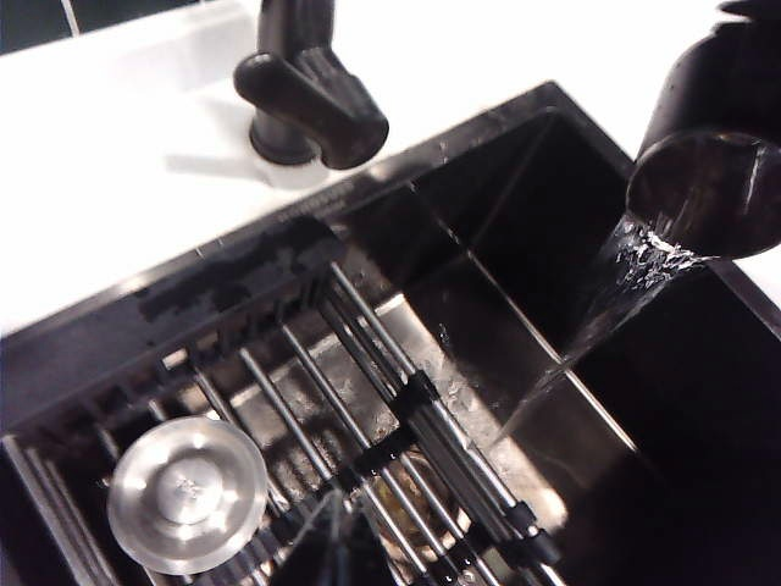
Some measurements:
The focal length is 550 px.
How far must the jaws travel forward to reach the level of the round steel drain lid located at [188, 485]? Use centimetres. 15.8
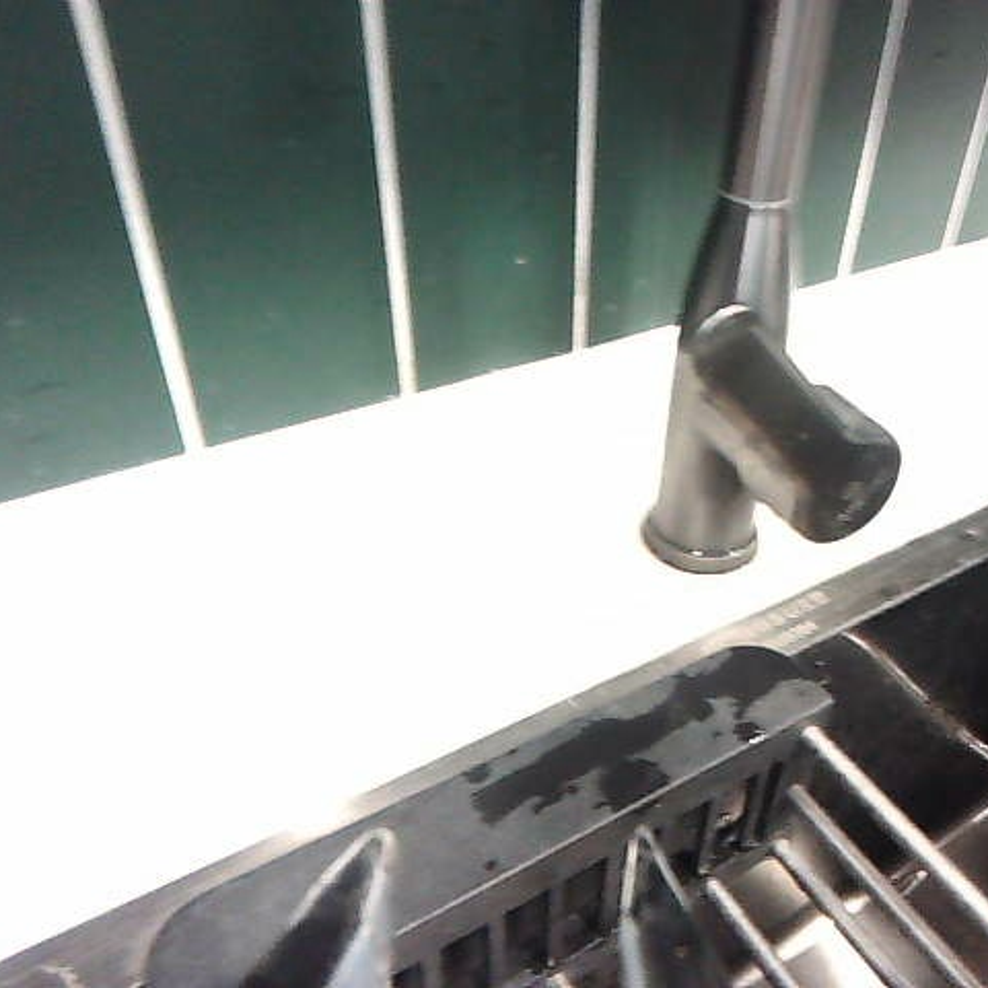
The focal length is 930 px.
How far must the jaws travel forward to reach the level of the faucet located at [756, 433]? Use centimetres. 17.0
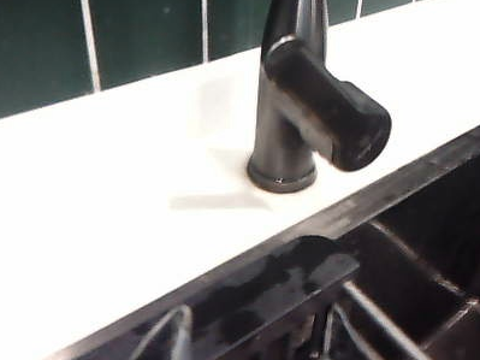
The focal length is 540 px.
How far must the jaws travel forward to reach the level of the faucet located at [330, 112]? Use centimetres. 17.1
